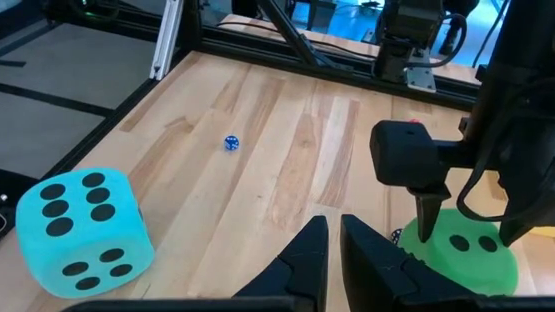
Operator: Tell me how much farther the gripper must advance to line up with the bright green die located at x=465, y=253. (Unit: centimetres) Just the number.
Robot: 14.1
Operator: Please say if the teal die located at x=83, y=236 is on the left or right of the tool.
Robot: left
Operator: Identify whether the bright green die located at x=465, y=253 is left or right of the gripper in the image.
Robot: right
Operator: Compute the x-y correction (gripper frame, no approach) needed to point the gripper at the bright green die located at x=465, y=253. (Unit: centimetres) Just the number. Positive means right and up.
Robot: (12.3, -10.2)
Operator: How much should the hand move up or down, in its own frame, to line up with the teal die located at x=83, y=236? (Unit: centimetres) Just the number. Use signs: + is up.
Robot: -6.8
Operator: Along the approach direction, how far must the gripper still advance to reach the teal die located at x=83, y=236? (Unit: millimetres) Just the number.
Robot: 111
